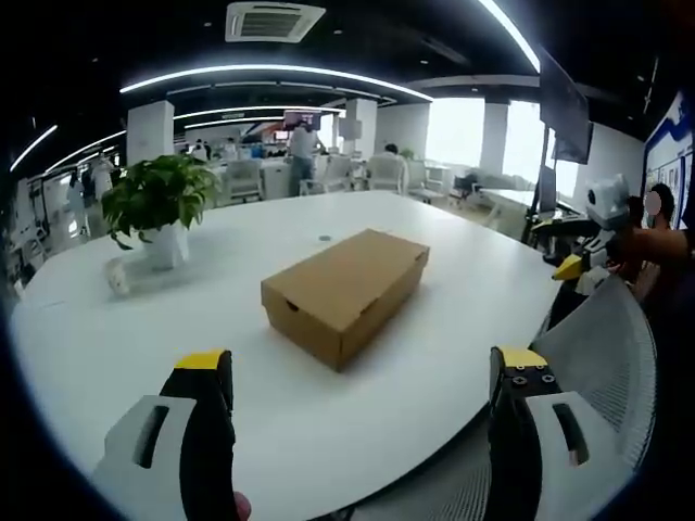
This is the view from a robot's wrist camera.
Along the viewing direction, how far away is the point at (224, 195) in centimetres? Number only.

281

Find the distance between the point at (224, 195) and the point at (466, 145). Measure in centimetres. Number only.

505

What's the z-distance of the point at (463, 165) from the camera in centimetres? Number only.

465

